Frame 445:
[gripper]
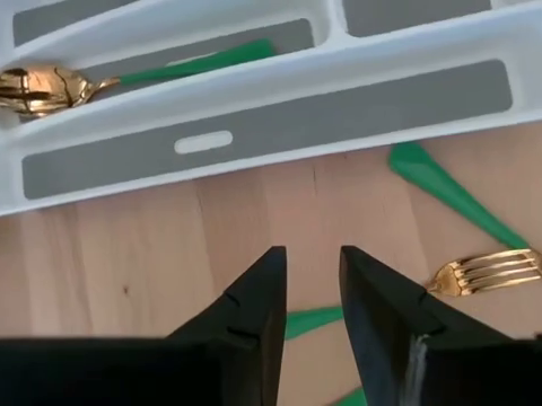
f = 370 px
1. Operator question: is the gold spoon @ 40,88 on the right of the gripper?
No
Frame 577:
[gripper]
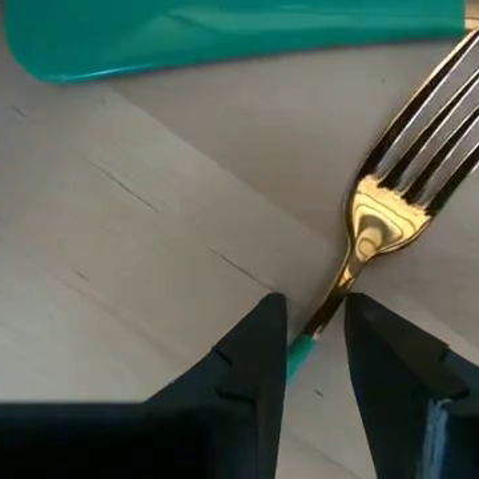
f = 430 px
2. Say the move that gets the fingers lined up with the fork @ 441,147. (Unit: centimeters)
2.5 centimeters to the right, 4.1 centimeters up
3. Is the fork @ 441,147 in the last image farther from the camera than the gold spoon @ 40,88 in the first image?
No
